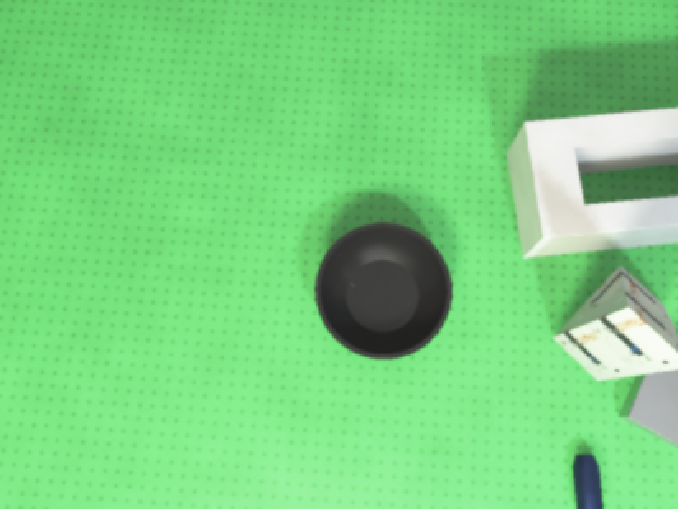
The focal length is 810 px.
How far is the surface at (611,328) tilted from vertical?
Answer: 0°
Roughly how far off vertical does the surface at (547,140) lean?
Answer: 90°
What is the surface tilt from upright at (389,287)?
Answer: 90°
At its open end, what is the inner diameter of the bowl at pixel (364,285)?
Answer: 8 cm
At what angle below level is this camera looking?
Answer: 79°
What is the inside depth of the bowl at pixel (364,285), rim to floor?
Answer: 3 cm
